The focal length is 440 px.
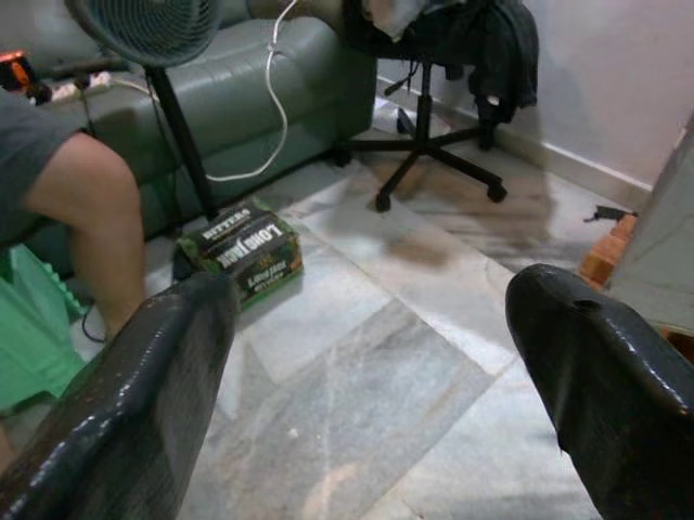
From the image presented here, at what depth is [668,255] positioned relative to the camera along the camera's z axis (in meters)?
0.66

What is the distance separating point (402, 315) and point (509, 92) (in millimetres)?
554

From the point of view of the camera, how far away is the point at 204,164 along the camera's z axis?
1163mm

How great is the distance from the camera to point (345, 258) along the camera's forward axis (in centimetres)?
117.3

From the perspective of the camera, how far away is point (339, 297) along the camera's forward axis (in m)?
1.08

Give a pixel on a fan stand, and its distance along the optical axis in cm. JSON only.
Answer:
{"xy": [179, 119], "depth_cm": 93.3}

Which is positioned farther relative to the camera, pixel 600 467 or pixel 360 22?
pixel 360 22

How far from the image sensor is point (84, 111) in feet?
3.00

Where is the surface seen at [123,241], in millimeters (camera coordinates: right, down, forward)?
(-399, -35, 788)

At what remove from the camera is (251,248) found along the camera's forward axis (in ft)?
3.29

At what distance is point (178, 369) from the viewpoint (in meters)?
0.07

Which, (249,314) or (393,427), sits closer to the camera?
(393,427)

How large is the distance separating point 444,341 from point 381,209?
0.47m

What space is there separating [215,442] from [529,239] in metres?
0.92

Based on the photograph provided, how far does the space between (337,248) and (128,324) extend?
1.13 metres

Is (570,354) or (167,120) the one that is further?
(167,120)

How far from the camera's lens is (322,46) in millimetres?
1215

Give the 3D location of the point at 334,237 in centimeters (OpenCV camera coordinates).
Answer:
(-3.3, -6.3, 123.3)

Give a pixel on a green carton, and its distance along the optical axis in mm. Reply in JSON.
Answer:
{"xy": [242, 246], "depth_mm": 1005}
